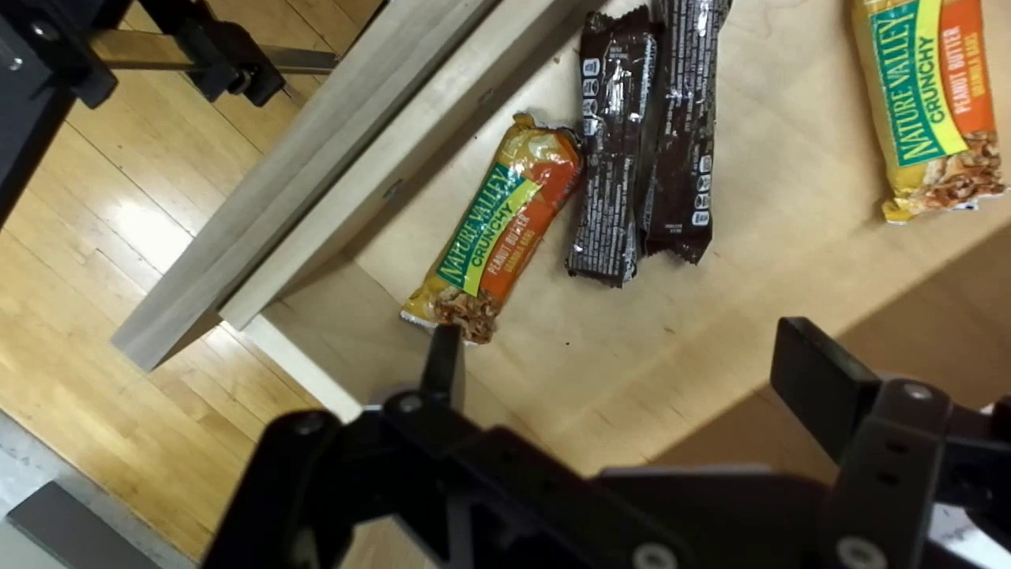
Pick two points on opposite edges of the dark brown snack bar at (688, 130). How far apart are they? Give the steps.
True size ≈ 2.8 cm
Opposite edges: (649, 127), (713, 132)
Apparent size = sqrt((713 - 649)^2 + (132 - 127)^2) = 64 px
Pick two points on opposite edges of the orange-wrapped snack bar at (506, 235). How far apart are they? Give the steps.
True size ≈ 3.8 cm
Opposite edges: (466, 213), (534, 250)
Apparent size = sqrt((534 - 466)^2 + (250 - 213)^2) = 77 px
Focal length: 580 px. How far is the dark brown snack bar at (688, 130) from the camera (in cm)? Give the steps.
Depth = focal length * true size / apparent size = 580 * 2.8 / 64 = 25.4 cm
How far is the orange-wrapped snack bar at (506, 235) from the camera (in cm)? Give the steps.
Depth = focal length * true size / apparent size = 580 * 3.8 / 77 = 28.6 cm
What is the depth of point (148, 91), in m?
1.04
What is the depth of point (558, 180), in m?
0.27
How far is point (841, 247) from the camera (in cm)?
28.8
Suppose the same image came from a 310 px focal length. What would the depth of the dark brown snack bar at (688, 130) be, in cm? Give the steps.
Depth = focal length * true size / apparent size = 310 * 2.8 / 64 = 13.6 cm
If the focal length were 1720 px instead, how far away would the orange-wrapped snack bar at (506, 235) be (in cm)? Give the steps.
Depth = focal length * true size / apparent size = 1720 * 3.8 / 77 = 84.9 cm
